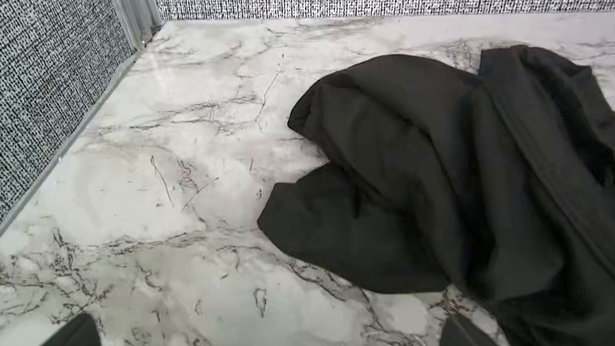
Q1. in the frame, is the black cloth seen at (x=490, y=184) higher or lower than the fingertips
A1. higher

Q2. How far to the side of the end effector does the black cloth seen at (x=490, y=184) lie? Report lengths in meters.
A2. right by 0.103

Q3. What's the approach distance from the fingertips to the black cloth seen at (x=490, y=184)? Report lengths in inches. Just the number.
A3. 2.8

